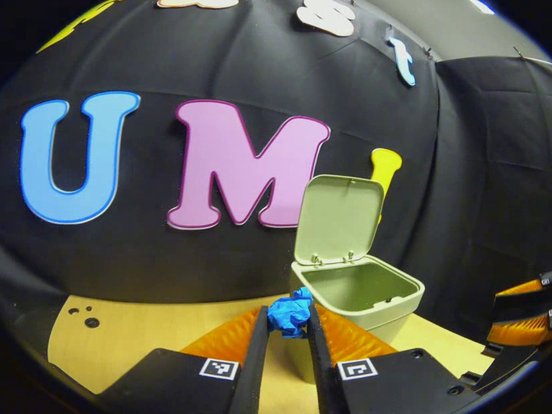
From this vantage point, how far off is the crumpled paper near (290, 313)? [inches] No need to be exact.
Somewhere near 5 in.
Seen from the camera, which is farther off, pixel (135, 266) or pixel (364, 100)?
pixel (364, 100)
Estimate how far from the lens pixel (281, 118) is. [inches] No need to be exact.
About 18 in.
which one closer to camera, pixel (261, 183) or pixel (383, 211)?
Looks like pixel (261, 183).
